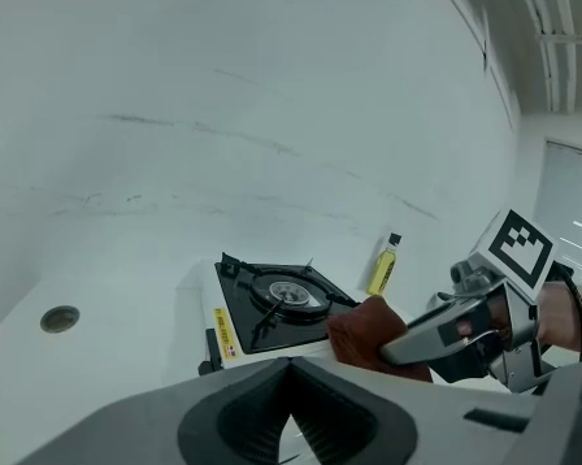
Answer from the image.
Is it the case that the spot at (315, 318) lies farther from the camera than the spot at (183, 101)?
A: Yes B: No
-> B
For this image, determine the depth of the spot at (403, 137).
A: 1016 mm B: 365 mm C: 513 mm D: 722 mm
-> C
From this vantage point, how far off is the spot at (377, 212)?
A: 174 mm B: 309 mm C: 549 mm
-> C
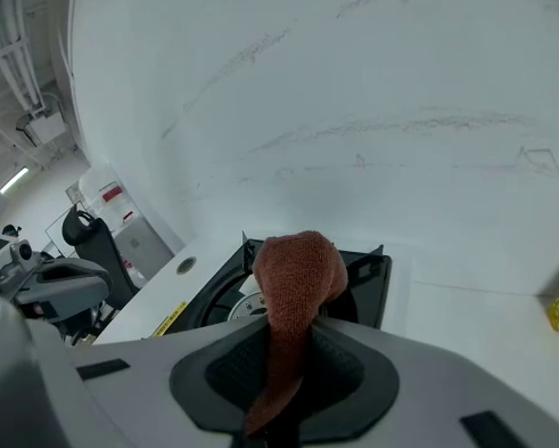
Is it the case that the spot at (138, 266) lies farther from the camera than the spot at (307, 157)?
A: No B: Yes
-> B
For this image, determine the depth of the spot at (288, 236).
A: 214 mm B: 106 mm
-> B
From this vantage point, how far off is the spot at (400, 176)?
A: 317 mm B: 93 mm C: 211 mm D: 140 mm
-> D
